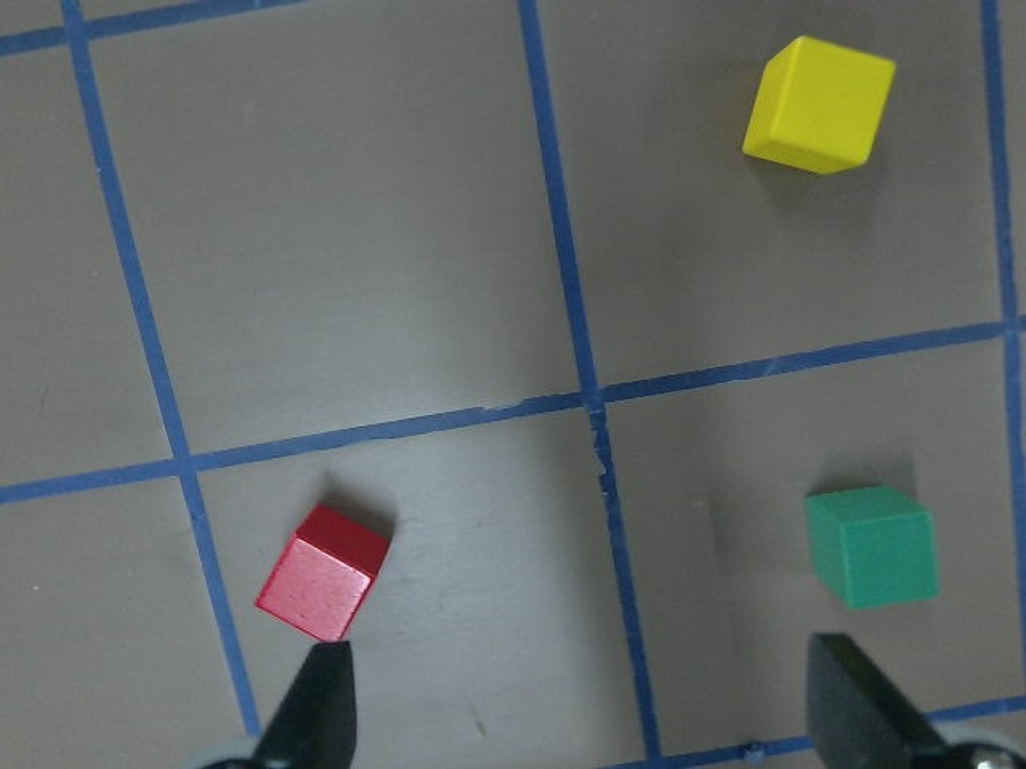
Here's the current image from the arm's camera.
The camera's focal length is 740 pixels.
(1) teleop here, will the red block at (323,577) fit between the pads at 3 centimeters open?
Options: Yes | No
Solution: No
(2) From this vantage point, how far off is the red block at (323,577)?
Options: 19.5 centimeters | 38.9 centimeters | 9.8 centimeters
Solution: 38.9 centimeters
